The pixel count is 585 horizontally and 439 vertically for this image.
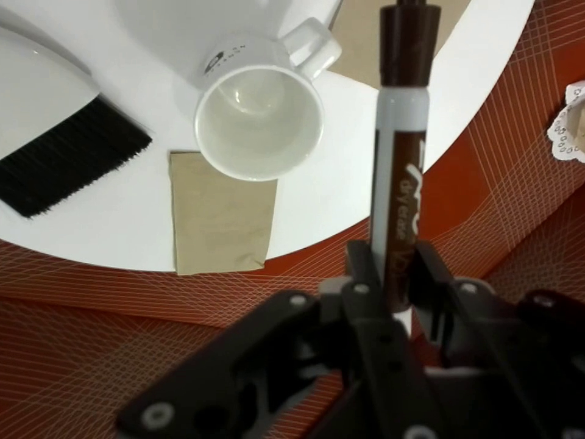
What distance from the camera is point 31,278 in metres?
0.906

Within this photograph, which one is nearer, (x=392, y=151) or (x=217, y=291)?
(x=392, y=151)

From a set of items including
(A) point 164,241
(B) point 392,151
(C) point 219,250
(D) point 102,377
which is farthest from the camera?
(D) point 102,377

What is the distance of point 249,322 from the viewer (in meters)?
0.111

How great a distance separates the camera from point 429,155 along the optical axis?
18.86 inches

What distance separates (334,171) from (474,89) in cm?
15.8

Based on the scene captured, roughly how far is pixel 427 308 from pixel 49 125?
0.323m

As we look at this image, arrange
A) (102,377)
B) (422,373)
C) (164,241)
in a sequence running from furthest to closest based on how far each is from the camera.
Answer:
(102,377) > (164,241) > (422,373)

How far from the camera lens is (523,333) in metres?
0.097

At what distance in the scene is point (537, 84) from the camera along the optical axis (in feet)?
2.638

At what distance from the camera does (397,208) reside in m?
0.144

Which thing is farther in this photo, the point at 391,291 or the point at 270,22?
the point at 270,22

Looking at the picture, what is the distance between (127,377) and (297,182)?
66.5 cm

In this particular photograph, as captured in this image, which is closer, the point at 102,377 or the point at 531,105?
the point at 531,105

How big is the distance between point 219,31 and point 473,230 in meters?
0.879

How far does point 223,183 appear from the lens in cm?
46.6

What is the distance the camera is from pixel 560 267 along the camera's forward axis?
39.89 inches

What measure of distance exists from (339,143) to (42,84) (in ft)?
0.839

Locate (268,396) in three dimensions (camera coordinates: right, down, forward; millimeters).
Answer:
(-6, 44, 112)

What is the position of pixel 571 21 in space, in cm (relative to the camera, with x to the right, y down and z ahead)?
(46.5, -33.0, 73.1)

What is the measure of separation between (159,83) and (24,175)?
0.473 feet

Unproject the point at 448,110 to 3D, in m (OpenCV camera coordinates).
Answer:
(0.156, -0.110, 0.443)

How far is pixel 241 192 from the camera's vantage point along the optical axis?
1.578 feet
